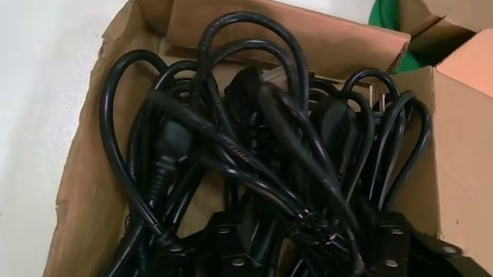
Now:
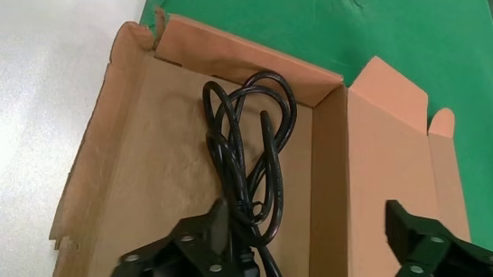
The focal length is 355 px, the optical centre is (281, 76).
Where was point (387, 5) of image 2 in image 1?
out of view
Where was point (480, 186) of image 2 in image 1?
out of view
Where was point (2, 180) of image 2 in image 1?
out of view
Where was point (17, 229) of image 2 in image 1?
out of view
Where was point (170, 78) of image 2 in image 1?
out of view
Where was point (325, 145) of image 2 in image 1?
out of view
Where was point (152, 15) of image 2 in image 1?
out of view
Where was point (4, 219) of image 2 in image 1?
out of view
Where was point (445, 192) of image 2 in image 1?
out of view
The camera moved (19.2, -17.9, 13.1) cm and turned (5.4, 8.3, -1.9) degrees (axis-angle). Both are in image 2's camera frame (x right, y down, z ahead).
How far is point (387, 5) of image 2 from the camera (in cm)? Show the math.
In image 1: out of view, so can't triangulate
Estimated depth ≈ 52.0 cm
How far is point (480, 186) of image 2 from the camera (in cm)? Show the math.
In image 1: out of view, so can't triangulate
Estimated depth ≈ 46.6 cm
